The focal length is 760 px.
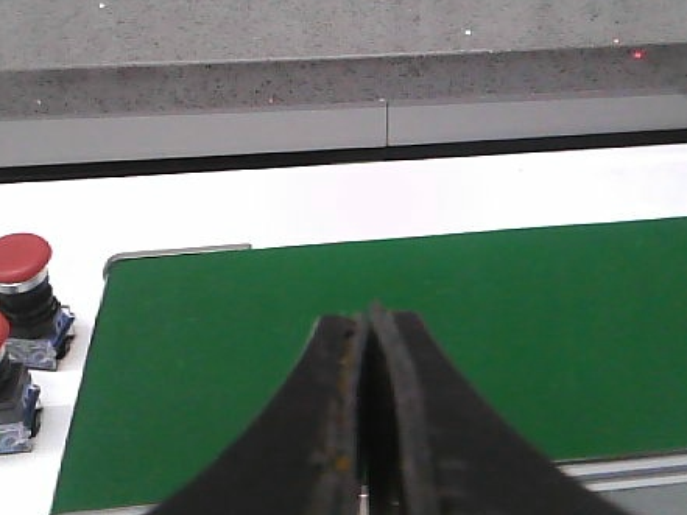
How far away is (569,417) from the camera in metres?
0.336

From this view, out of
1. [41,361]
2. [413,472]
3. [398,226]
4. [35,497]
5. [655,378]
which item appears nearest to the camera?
[413,472]

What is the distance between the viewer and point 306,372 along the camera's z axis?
0.320 feet

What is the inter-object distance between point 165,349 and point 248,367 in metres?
0.042

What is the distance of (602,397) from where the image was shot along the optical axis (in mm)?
344

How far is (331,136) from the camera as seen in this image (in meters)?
0.604

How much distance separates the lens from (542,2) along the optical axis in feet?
2.021

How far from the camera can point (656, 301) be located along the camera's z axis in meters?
0.388

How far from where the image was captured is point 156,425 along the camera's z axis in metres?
0.340

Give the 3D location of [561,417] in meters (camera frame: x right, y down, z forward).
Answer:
(0.094, 0.069, 0.337)

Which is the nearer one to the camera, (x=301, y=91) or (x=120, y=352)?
(x=120, y=352)

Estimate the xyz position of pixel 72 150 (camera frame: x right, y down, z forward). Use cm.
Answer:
(-21.1, -8.4, 59.8)

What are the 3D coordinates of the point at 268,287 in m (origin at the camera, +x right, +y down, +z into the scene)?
(-0.039, 0.015, 0.404)

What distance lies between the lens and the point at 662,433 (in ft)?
1.079

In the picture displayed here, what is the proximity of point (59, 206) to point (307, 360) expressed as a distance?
20.52 inches

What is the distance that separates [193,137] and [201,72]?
63 millimetres

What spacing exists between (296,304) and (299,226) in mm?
165

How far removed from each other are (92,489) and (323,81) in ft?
1.122

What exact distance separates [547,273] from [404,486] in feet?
1.137

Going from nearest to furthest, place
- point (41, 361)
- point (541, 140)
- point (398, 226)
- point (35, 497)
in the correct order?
1. point (35, 497)
2. point (41, 361)
3. point (398, 226)
4. point (541, 140)

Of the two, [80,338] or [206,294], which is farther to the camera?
[80,338]

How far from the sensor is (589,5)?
0.609m

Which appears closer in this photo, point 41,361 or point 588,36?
point 41,361
